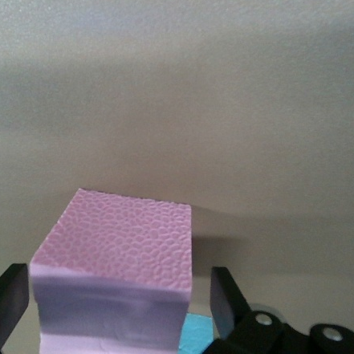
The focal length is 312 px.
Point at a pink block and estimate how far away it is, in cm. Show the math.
Location: (117, 269)
Edge pixels: (29, 271), (191, 271)
Apparent span = 191 - 29 = 162 px
Physical span ≈ 5.9 cm
Distance from the camera = focal length · physical span / apparent span = 312 · 5.9 / 162 = 11.4 cm
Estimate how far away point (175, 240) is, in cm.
13.4
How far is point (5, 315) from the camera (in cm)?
12.6
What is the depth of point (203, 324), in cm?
18.9
